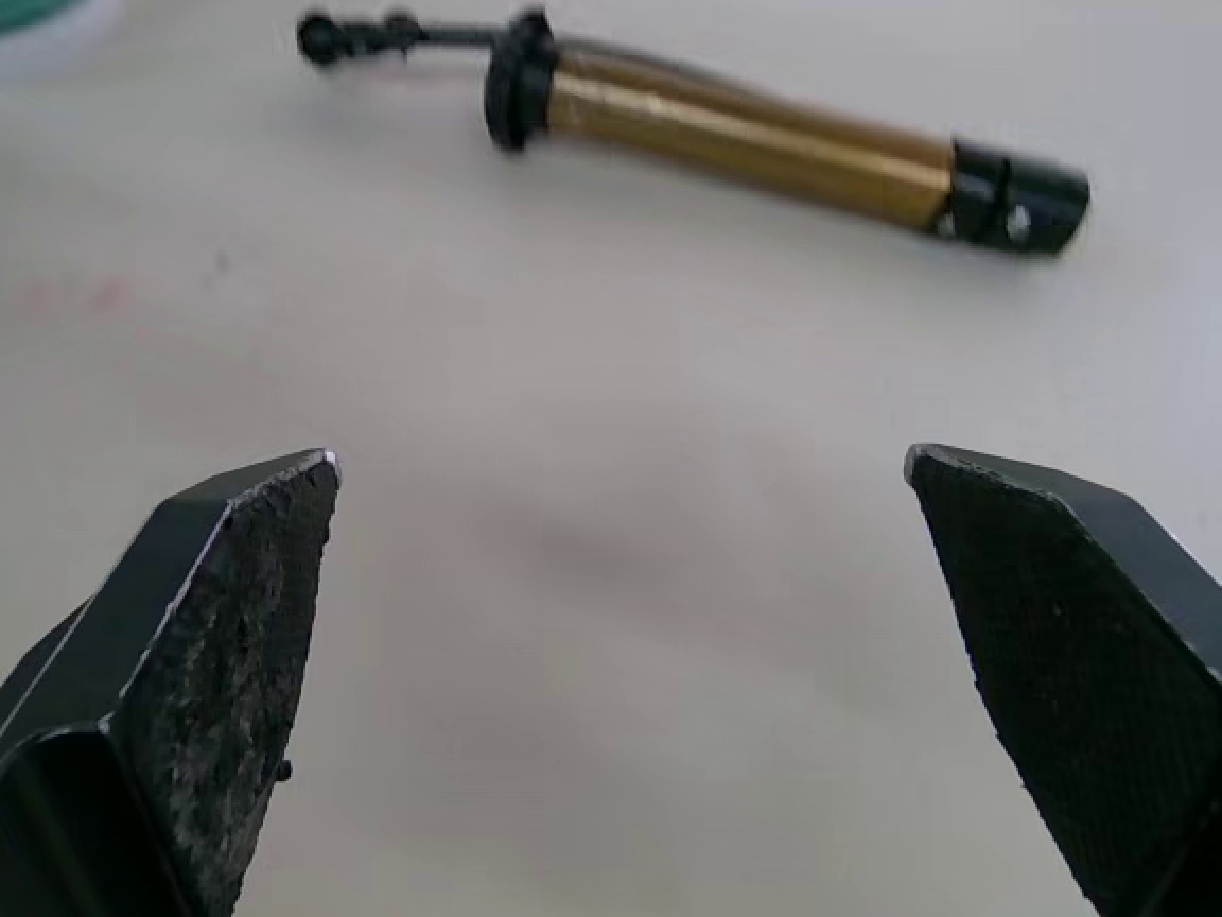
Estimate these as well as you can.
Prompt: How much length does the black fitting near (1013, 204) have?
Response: About 0.041 m

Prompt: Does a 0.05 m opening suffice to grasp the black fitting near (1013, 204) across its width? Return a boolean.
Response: True

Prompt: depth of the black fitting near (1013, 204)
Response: About 0.253 m

